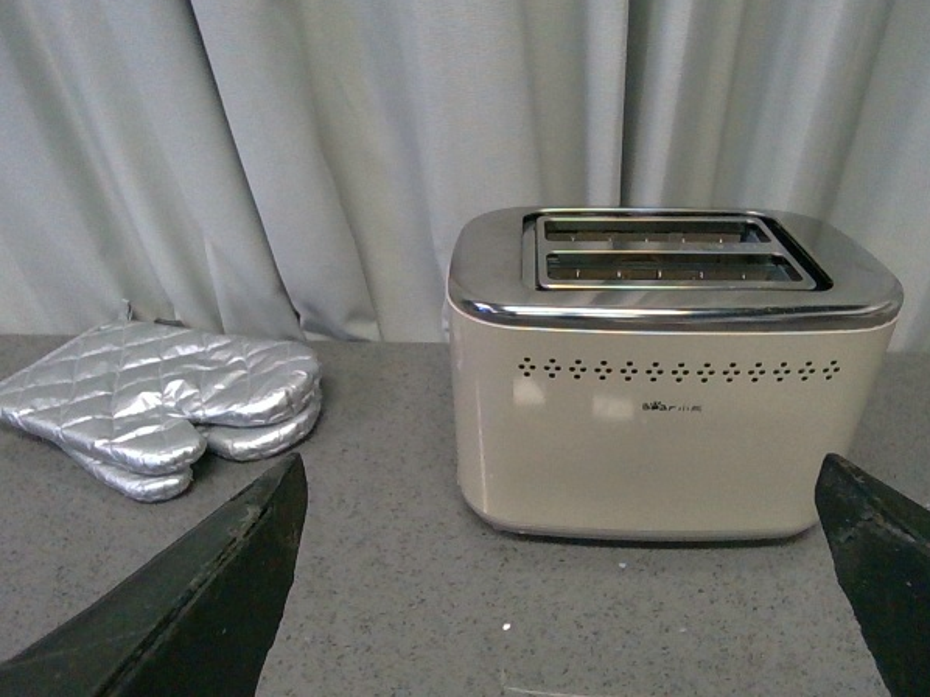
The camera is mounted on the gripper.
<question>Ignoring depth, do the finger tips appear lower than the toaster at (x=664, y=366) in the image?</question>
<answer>Yep.</answer>
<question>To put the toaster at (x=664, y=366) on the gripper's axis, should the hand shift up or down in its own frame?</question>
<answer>Down.</answer>
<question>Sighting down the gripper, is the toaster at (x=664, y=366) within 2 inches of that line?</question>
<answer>Nope.</answer>
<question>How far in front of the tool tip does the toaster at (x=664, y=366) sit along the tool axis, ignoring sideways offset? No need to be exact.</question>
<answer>Roughly 20 centimeters.</answer>
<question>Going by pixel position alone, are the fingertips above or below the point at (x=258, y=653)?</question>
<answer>Above.</answer>
